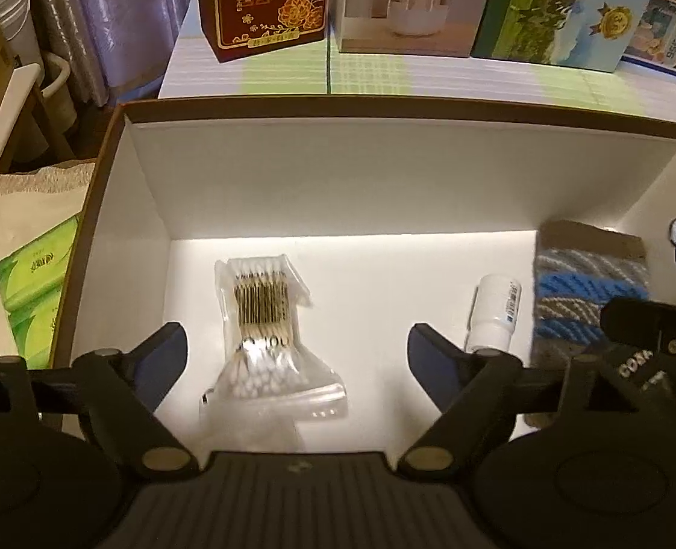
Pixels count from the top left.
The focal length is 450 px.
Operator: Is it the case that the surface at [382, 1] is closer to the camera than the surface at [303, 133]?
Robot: Nope
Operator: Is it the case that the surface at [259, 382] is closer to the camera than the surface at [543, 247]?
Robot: Yep
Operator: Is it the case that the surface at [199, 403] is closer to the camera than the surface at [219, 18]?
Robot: Yep
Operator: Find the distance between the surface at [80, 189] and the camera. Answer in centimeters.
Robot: 59.7
